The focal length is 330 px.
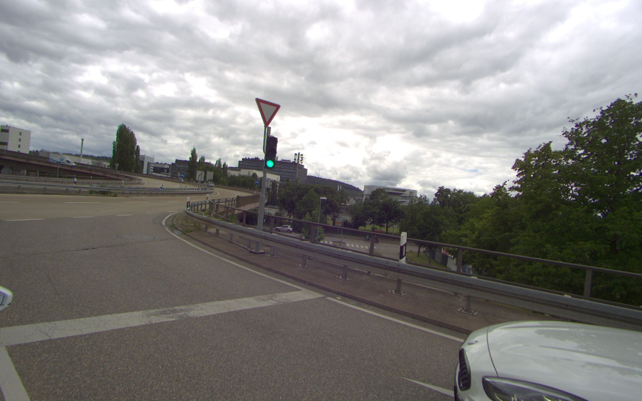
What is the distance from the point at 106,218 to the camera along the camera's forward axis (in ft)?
48.5

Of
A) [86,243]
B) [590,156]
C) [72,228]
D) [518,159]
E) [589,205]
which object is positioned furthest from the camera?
[518,159]

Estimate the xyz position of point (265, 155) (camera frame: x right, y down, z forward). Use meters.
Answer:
(-1.62, -1.47, 9.44)

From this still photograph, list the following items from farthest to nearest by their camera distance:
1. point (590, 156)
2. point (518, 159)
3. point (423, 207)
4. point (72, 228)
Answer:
point (423, 207)
point (518, 159)
point (590, 156)
point (72, 228)

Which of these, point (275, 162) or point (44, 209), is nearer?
point (275, 162)

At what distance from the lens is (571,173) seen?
16185mm

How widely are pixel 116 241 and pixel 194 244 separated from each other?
2.09 metres

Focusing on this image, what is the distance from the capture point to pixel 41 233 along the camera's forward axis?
9.00 metres

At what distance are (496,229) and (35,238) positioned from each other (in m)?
23.9

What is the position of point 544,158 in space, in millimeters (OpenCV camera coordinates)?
(15125, -3352, 22507)

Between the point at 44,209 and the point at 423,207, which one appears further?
the point at 423,207

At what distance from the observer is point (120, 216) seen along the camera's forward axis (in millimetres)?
16512

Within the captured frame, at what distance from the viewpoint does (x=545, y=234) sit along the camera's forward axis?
18307 mm

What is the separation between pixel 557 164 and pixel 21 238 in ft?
74.2

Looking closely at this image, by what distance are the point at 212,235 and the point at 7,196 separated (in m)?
16.4

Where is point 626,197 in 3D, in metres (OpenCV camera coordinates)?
(12.08, -0.44, 13.11)

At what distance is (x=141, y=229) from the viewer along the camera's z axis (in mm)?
12549

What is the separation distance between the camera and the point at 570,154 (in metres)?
15.9

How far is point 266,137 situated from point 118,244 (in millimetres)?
4866

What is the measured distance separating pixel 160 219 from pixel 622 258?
69.8 feet

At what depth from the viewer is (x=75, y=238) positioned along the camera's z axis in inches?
351

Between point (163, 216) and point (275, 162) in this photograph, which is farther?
point (163, 216)

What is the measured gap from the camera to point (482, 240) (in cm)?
2291
